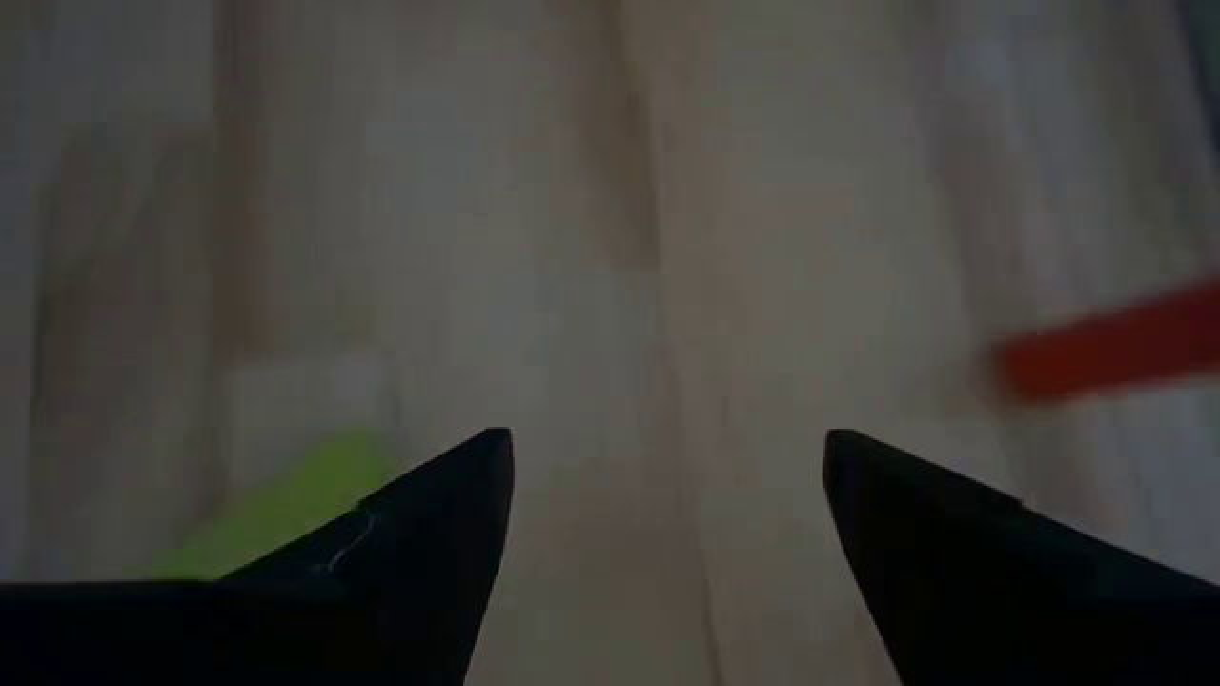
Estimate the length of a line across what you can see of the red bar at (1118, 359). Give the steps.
True span ≈ 2.2 cm
Edges: (1105, 313), (1127, 386)
Span in the image = √((1127 - 1105)² + (386 - 313)²) = 76 px
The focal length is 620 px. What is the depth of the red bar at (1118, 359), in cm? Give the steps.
Distance from the camera = focal length × true span / span in the image = 620 × 2.2 / 76 = 17.9 cm
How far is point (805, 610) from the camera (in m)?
0.189
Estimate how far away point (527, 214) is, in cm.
20.6
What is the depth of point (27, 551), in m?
0.163
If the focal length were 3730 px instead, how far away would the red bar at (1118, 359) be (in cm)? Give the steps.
Distance from the camera = focal length × true span / span in the image = 3730 × 2.2 / 76 = 108.0 cm
